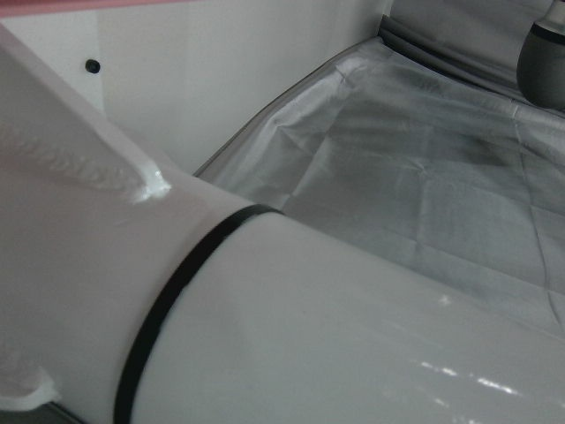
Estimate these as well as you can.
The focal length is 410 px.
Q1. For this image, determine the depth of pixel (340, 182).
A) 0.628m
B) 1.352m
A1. A

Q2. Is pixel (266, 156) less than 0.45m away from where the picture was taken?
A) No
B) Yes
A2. A

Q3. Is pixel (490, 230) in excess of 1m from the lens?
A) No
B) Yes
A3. A

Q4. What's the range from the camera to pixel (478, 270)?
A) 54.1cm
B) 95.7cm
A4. A

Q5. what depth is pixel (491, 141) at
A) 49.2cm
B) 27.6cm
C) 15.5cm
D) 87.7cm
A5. D

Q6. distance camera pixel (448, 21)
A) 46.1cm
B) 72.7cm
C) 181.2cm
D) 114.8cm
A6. D

